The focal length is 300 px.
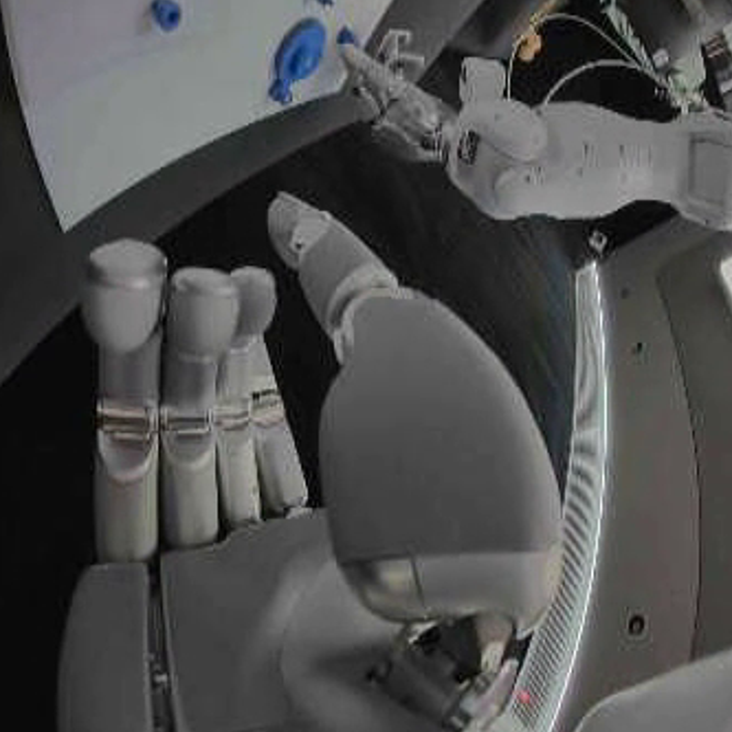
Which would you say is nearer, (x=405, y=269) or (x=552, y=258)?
(x=405, y=269)

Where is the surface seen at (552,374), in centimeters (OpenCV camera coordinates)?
(101.3, 5.0, 146.0)

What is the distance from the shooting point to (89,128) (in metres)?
0.099

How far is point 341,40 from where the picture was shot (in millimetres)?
241

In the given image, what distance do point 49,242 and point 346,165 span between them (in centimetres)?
89.6

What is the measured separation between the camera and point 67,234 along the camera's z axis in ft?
0.463

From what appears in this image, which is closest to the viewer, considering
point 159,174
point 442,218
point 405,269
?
point 159,174

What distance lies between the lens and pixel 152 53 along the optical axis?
10.2 centimetres

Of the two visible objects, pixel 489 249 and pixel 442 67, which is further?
pixel 442 67

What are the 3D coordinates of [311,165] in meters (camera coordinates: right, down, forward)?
(-0.151, -0.480, 0.794)

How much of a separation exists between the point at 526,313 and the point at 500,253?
27.3cm

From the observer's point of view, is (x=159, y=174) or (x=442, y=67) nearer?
(x=159, y=174)

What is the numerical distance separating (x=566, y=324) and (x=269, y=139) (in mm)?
2148

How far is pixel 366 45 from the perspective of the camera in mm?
306

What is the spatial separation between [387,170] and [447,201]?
339mm

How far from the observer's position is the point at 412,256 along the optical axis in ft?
3.135

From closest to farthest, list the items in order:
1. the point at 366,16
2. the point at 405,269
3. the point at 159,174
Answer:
1. the point at 159,174
2. the point at 366,16
3. the point at 405,269

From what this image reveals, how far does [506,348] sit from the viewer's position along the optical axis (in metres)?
1.189

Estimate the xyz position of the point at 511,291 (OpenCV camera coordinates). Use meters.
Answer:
(0.713, -0.277, 1.355)

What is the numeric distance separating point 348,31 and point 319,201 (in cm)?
56.3

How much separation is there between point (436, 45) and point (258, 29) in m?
0.529

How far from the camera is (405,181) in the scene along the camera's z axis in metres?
1.054

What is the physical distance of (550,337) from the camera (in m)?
1.565
